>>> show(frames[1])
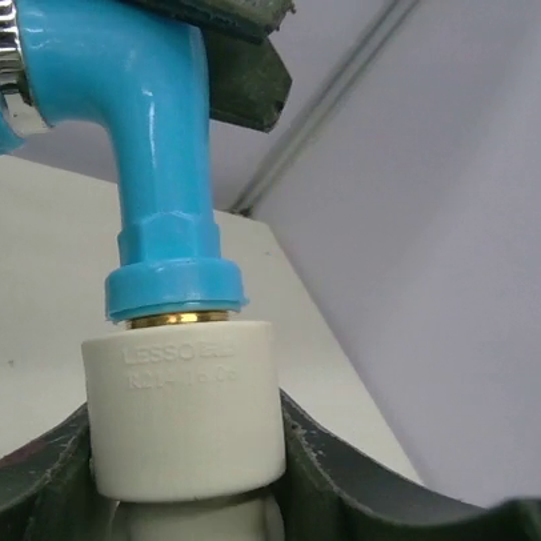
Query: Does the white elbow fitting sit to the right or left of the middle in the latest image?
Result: Left
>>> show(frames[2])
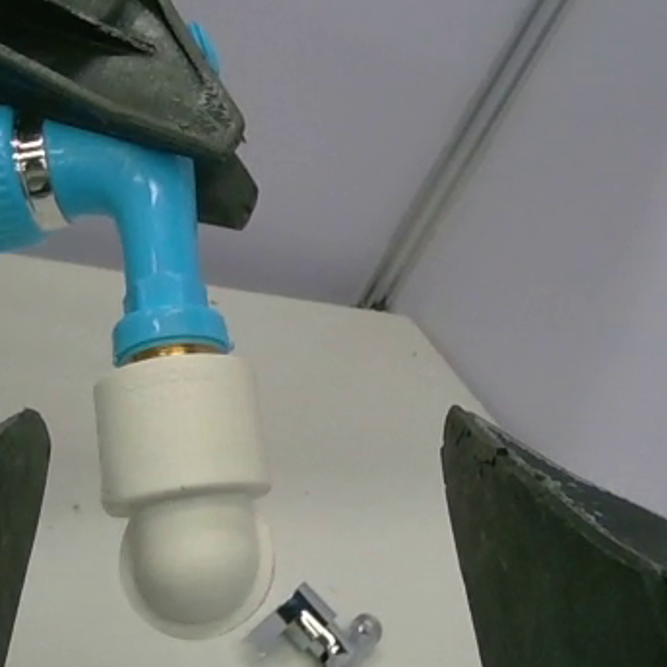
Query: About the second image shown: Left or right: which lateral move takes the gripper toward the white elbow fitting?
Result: Left
